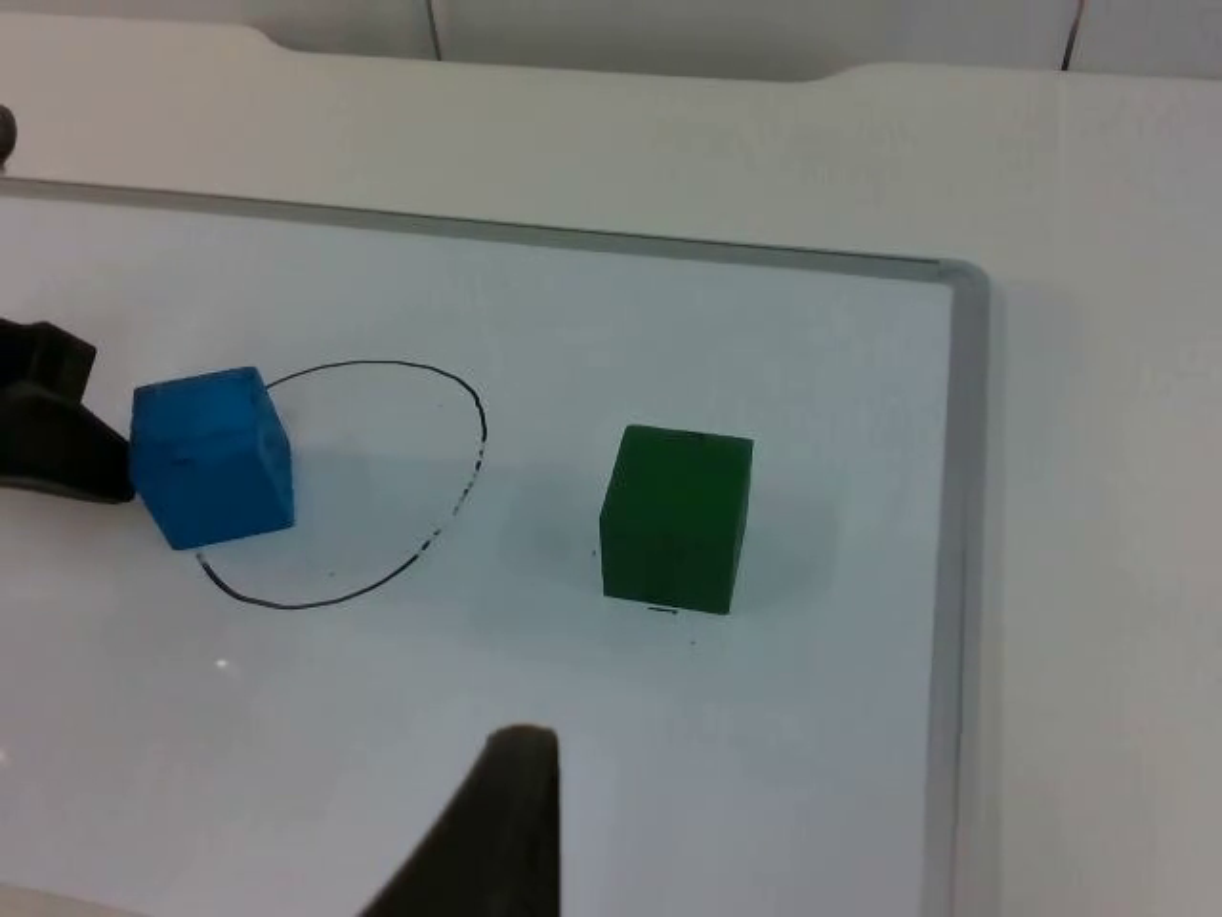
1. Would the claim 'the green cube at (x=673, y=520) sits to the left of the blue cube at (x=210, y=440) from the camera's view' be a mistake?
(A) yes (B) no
A
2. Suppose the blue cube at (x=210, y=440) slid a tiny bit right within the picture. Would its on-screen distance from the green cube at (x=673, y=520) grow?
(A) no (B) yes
A
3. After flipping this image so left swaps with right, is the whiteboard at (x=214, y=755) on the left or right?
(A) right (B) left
A
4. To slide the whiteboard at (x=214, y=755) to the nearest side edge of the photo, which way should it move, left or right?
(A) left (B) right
A
